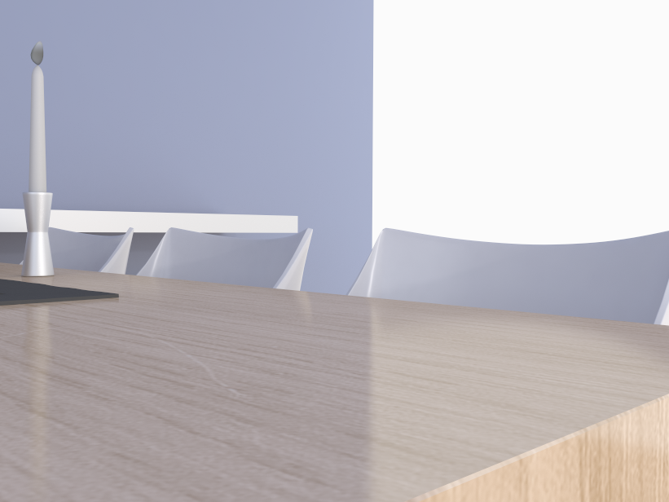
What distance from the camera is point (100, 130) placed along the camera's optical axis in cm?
260

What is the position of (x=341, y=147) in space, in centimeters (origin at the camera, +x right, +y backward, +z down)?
(3, -342, -49)

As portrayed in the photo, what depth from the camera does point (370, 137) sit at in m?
3.56

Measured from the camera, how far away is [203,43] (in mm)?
2881

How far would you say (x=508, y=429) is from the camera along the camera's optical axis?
0.25m

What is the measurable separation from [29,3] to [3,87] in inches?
11.8

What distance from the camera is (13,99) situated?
94.1 inches

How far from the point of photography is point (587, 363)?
1.24 ft

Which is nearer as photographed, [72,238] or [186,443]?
[186,443]

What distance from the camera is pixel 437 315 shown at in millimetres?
596

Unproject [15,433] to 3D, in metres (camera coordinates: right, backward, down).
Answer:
(-0.11, -0.25, 0.06)

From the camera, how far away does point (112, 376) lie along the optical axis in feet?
1.14

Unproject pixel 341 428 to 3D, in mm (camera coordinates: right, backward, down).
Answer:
(3, -256, 63)

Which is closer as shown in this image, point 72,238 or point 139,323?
point 139,323

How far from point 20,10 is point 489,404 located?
8.27 ft

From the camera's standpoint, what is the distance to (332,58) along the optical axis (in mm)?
3368

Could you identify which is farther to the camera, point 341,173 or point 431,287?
point 341,173

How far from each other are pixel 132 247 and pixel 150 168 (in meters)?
0.30

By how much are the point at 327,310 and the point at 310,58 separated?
2793 millimetres

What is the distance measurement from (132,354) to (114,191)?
2345 millimetres

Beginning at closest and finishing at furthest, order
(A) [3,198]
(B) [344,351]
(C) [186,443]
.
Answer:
(C) [186,443], (B) [344,351], (A) [3,198]

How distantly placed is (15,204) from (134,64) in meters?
0.67

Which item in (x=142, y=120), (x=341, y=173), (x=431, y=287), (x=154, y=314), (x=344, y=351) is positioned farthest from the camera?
(x=341, y=173)
